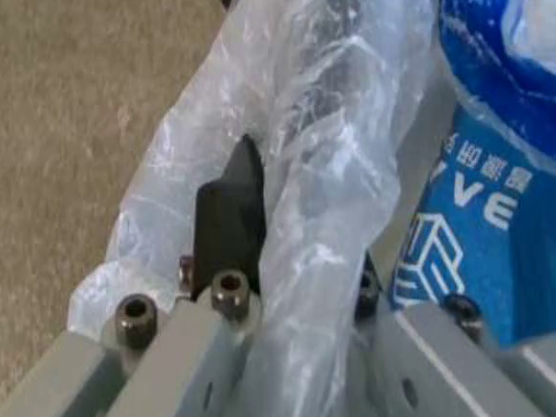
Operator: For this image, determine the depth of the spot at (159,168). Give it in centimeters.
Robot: 14.6 centimeters
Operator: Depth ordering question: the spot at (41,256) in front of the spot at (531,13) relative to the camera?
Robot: nope
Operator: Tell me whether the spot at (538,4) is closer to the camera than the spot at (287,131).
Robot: nope
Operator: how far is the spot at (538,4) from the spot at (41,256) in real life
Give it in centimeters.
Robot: 34.5 centimeters
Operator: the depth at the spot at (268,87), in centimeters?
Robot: 13.4 centimeters
